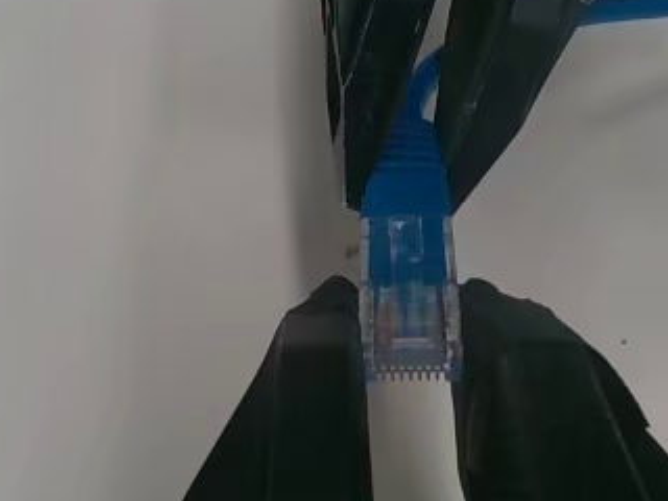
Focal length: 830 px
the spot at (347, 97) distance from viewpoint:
9.7 centimeters
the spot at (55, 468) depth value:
15.3 centimeters
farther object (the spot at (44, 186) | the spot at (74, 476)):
the spot at (44, 186)
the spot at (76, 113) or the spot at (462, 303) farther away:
the spot at (76, 113)
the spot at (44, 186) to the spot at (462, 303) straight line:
12.5 centimeters
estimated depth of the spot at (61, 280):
17.3 centimeters
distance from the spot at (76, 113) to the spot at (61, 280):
4.5 centimeters
